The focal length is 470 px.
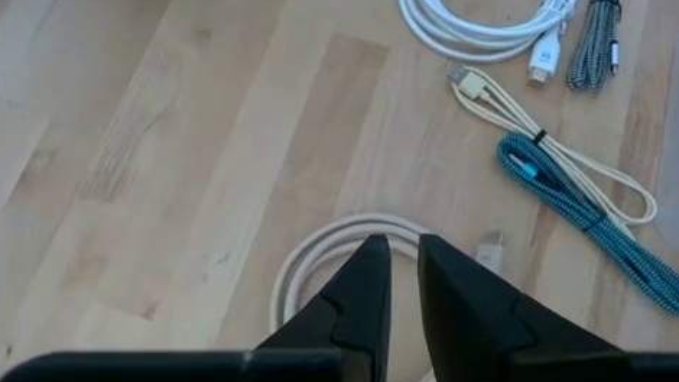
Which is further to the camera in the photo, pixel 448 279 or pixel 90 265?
pixel 90 265

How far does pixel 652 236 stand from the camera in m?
0.319

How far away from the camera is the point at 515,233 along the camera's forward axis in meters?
0.326

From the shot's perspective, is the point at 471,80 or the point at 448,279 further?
the point at 471,80

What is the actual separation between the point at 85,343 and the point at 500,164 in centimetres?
31.6

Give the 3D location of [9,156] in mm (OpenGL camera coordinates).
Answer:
(-253, 26, -365)

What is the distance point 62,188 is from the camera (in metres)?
0.356

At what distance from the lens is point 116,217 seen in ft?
1.142

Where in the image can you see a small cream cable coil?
[318, 262]

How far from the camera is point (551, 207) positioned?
32.8cm

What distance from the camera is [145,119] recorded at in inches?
14.36

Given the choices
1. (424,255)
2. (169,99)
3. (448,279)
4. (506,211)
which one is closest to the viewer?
(448,279)

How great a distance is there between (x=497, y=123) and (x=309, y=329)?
0.311 m

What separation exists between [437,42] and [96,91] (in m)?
0.273

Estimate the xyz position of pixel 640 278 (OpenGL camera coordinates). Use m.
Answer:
(0.201, -0.058, -0.305)

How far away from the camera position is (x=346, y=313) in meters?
0.069

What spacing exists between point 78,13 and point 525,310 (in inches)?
17.23

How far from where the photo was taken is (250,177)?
0.348 meters
